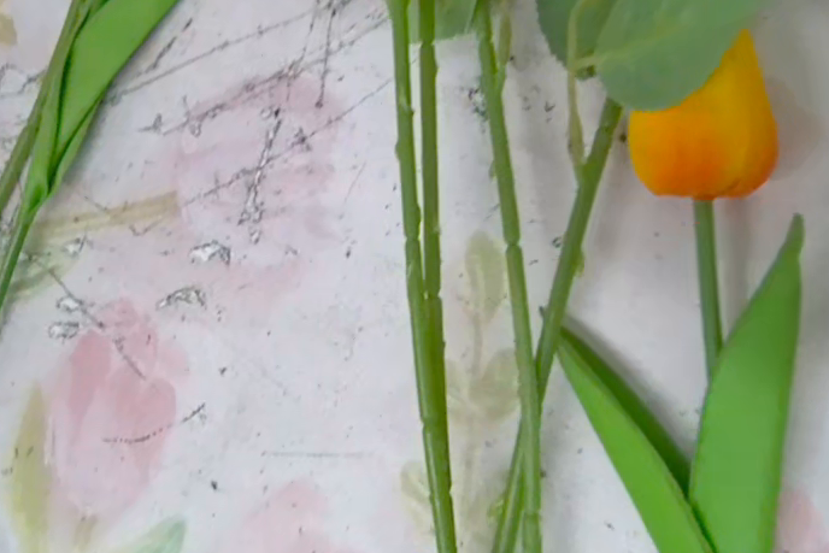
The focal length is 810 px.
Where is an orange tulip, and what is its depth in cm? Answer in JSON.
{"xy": [704, 148], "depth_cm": 19.7}
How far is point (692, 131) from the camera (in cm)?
19.8
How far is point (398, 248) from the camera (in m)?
0.26
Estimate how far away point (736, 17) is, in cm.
17.5
